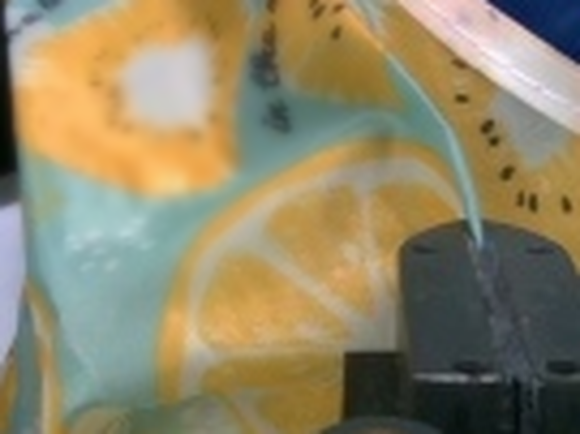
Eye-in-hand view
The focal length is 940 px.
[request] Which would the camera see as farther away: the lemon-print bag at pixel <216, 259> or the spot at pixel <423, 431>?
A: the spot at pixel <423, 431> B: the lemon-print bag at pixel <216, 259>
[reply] B
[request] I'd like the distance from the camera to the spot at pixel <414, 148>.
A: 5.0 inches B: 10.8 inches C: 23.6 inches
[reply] A
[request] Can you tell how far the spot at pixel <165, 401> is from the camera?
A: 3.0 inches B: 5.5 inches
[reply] B
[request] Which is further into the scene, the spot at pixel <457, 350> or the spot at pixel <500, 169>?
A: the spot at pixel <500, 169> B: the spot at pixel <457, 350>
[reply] A
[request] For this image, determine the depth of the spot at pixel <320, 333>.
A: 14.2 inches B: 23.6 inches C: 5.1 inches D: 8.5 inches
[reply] C
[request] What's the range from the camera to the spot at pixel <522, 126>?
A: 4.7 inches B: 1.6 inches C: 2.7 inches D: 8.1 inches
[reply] A
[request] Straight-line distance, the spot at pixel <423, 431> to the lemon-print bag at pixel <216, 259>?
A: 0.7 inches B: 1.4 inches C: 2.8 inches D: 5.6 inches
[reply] C
